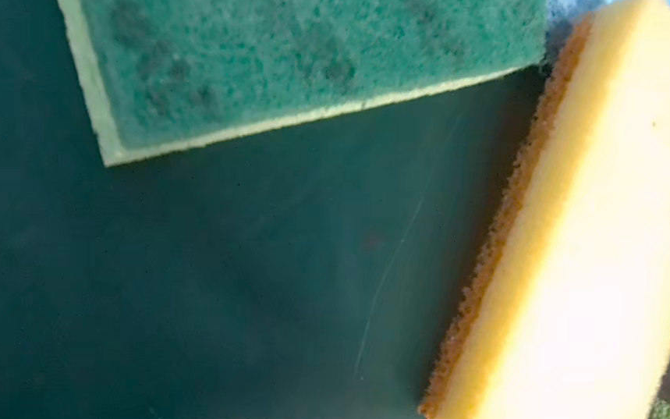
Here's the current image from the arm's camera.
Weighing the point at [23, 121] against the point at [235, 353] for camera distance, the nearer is the point at [23, 121].
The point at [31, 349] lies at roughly 8.9 cm from the camera.
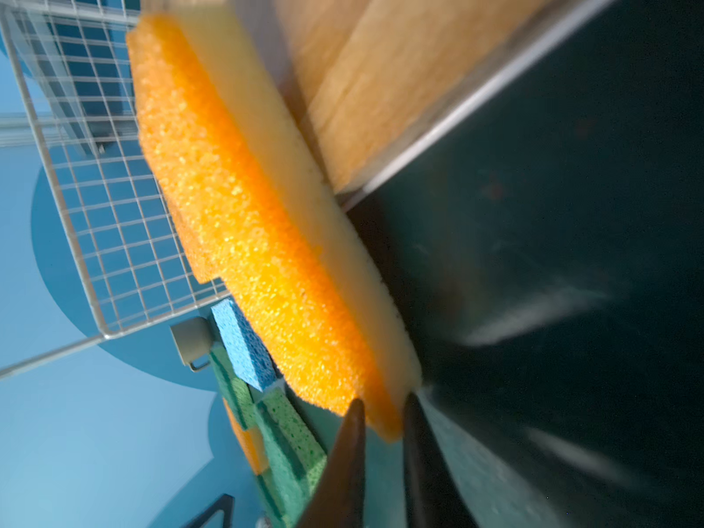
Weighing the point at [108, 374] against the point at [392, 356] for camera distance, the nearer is the point at [392, 356].
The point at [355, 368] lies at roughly 8.4 cm from the camera.
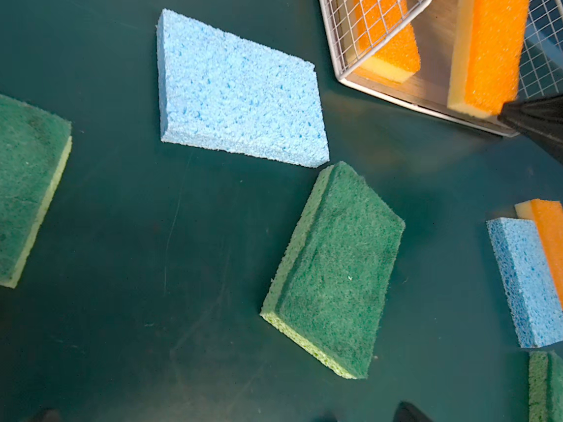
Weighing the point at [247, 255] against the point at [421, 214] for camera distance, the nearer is the point at [247, 255].
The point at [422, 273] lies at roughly 28.7 cm from the camera.
